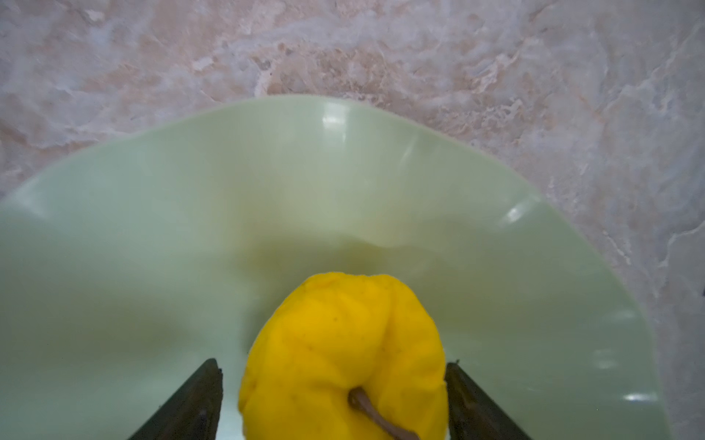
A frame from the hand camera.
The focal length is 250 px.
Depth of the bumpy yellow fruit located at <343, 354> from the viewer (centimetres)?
Roughly 7.3 cm.
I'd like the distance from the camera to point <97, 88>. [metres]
I'd say 0.120 m.
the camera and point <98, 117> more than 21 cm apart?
No.
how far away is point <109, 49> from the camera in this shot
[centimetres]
12.2 cm, roughly.
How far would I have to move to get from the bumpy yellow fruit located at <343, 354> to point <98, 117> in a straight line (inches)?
Estimated: 6.0 in.
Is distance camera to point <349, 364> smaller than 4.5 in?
Yes.
